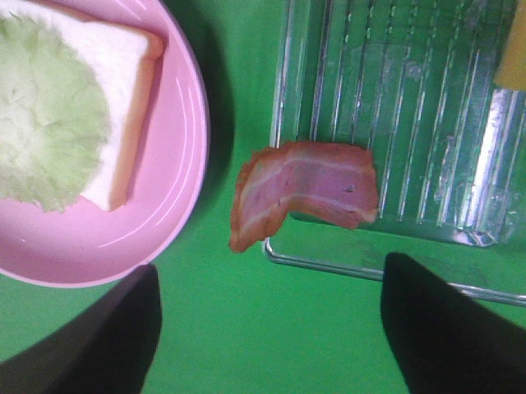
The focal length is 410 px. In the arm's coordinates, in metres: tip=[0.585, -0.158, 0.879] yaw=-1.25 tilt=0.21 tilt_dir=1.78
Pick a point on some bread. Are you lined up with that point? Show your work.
Bread: pixel (121, 53)
Spot straight below the gripper: (303, 169)
Error right in the image ≈ -0.099 m
Error up in the image ≈ 0.059 m
Image right, in the arm's axes = (cos(yaw), sin(yaw)) = (cos(-1.25), sin(-1.25)) = (0.315, -0.949)
Image up, in the arm's axes = (-sin(yaw), cos(yaw)) = (0.949, 0.315)
Move = error right × image right + error up × image up = -0.099 × (0.315, -0.949) + 0.059 × (0.949, 0.315) = (0.025, 0.113) m
New position = tip + move = (0.585, -0.158) + (0.025, 0.113) = (0.610, -0.045) m
Distance to move = √(0.025² + 0.113²) = 0.116 m
Lined up (within 0.02 m)? 0.116 ≥ 0.02, so no
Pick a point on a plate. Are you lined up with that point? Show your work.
Plate: pixel (83, 246)
Spot straight below the gripper: (303, 169)
Error right in the image ≈ -0.144 m
Error up in the image ≈ -0.065 m
Image right, in the arm's axes = (cos(yaw), sin(yaw)) = (cos(-1.25), sin(-1.25)) = (0.315, -0.949)
Image up, in the arm's axes = (-sin(yaw), cos(yaw)) = (0.949, 0.315)
Move = error right × image right + error up × image up = -0.144 × (0.315, -0.949) + (-0.065) × (0.949, 0.315) = (-0.107, 0.116) m
New position = tip + move = (0.585, -0.158) + (-0.107, 0.116) = (0.478, -0.042) m
Distance to move = √((-0.107)² + 0.116²) = 0.158 m
Lined up (within 0.02 m)? 0.158 ≥ 0.02, so no
